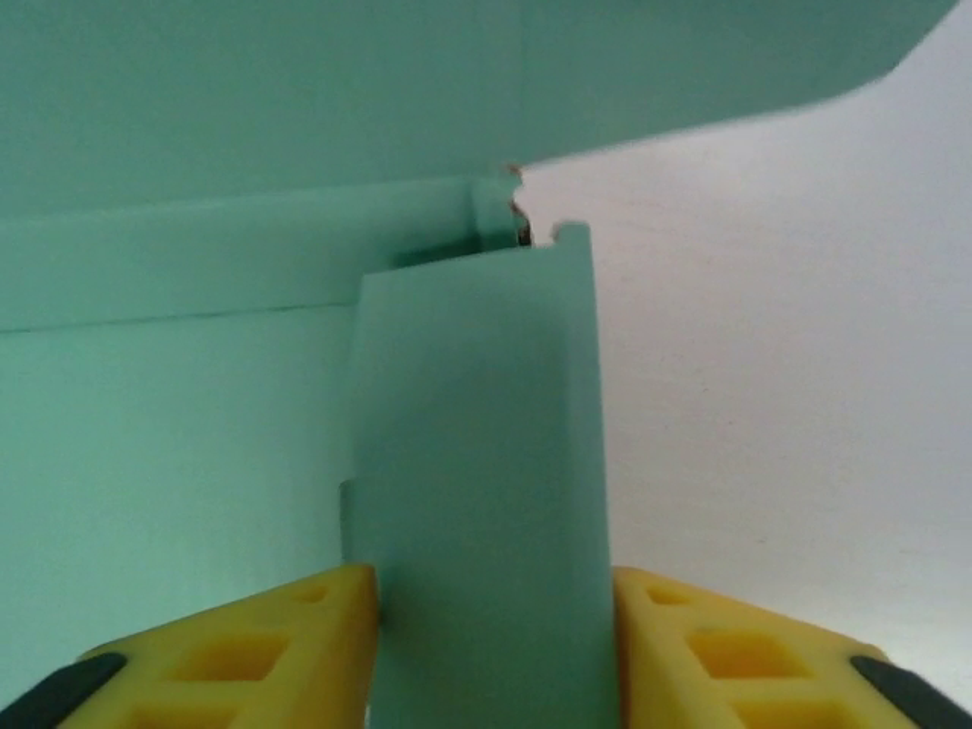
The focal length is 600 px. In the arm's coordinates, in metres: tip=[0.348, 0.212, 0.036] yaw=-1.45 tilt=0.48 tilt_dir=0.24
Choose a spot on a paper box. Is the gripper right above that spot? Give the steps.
Paper box: at (184, 457)
Going straight down, the gripper lands at: (494, 589)
Error right in the image ≈ -0.063 m
Error up in the image ≈ 0.018 m
Image right, in the arm's axes = (cos(yaw), sin(yaw)) = (cos(-1.45), sin(-1.45)) = (0.121, -0.993)
Image up, in the arm's axes = (-sin(yaw), cos(yaw)) = (0.993, 0.121)
Move = error right · image right + error up · image up = -0.063 · (0.121, -0.993) + 0.018 · (0.993, 0.121) = (0.010, 0.065) m
New position = tip + move = (0.348, 0.212) + (0.010, 0.065) = (0.358, 0.277) m
Distance to move = √(0.010² + 0.065²) = 0.066 m
Lined up (within 0.02 m)? 0.066 ≥ 0.02, so no
